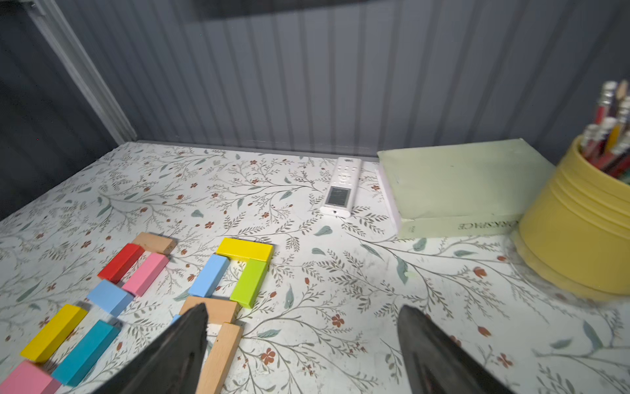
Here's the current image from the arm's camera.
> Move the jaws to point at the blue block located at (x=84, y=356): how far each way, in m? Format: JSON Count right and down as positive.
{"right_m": -0.268, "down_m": 0.195}
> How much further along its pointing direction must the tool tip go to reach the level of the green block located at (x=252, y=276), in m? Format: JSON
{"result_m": 0.171}
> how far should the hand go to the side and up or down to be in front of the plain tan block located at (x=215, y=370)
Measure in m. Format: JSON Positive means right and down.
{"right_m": -0.101, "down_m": 0.185}
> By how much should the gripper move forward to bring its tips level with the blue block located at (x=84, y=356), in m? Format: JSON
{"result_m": 0.091}
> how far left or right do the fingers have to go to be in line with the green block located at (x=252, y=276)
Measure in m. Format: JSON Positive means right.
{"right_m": -0.078}
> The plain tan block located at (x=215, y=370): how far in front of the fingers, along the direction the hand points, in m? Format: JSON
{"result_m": 0.073}
